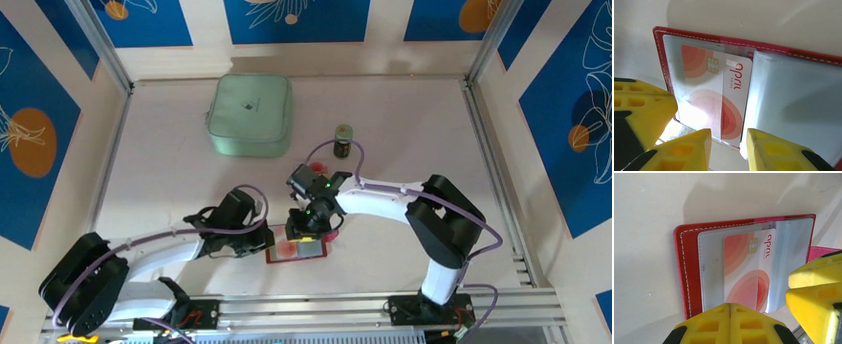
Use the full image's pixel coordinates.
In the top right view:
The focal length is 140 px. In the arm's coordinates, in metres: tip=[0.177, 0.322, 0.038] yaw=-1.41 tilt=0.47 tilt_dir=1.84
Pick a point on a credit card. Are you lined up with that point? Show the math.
Credit card: at (717, 96)
Going straight down, the gripper lands at: (740, 117)
Gap right in the picture ≈ -0.020 m
Gap up in the picture ≈ 0.013 m
Picture right, in the arm's axes = (cos(yaw), sin(yaw)) = (cos(-1.41), sin(-1.41)) = (0.160, -0.987)
Picture up, in the arm's axes = (-sin(yaw), cos(yaw)) = (0.987, 0.160)
Move = gap right * picture right + gap up * picture up = -0.020 * (0.160, -0.987) + 0.013 * (0.987, 0.160) = (0.010, 0.022) m
Target = tip + move = (0.177, 0.322) + (0.010, 0.022) = (0.187, 0.344) m
Length of the move = sqrt(0.010^2 + 0.022^2) = 0.024 m
Lined up (within 0.02 m)? 0.024 >= 0.02, so no
